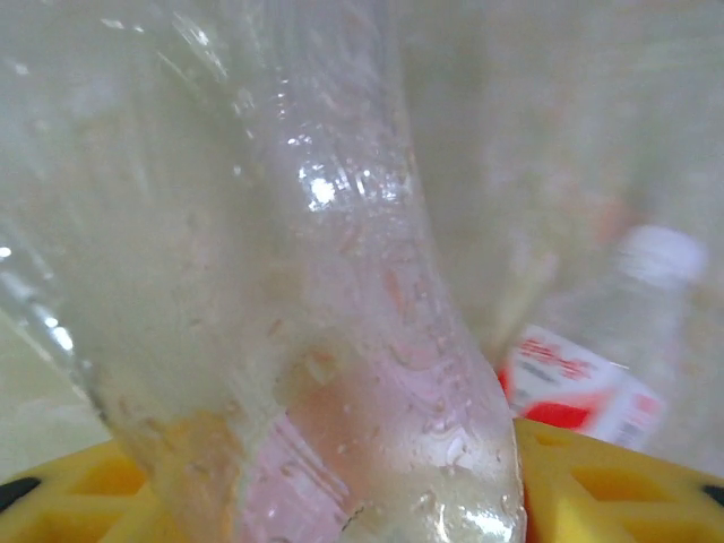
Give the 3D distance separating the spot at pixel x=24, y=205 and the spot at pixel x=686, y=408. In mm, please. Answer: 449 millimeters.
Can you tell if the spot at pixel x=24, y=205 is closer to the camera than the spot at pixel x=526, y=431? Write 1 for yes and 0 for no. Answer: 0
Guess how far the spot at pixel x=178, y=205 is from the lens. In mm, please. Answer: 137 millimeters.
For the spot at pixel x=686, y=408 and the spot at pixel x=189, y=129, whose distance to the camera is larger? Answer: The spot at pixel x=686, y=408.
